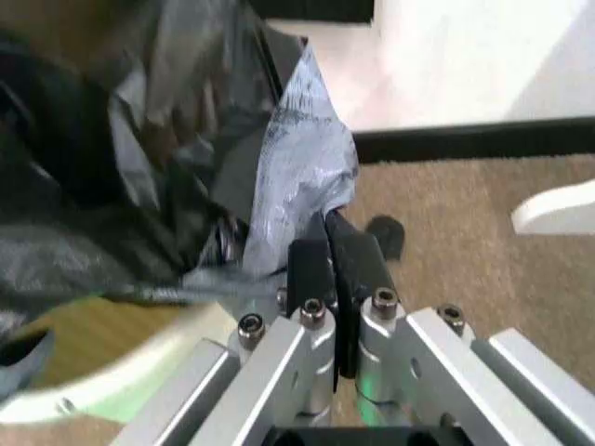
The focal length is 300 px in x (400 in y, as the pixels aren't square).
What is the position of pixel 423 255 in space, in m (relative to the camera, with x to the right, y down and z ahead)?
(0.188, 0.034, 0.438)

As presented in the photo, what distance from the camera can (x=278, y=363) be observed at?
69mm

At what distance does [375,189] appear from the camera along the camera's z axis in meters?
0.506

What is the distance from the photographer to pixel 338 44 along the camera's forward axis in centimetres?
41.0

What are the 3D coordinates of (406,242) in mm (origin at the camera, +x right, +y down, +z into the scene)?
(168, 21, 452)

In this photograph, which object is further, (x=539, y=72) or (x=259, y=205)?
(x=539, y=72)

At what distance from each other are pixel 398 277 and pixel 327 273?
358mm

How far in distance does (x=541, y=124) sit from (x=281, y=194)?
0.501 m

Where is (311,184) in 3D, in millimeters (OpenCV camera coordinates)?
(8, -13, 135)

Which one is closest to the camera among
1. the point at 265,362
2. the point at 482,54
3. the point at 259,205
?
the point at 265,362

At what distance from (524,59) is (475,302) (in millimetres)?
246

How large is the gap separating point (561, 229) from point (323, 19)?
383 millimetres

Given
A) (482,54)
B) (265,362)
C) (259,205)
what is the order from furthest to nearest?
(482,54) → (259,205) → (265,362)

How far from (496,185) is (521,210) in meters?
0.056

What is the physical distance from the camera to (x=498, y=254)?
0.419 m

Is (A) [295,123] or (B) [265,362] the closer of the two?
(B) [265,362]

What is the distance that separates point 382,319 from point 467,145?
48.3 centimetres

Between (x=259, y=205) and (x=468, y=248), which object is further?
(x=468, y=248)

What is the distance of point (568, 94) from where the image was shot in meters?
0.414

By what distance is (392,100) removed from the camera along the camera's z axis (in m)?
0.453

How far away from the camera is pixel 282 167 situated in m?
0.135

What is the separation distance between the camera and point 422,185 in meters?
0.492

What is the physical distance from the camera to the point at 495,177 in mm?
474
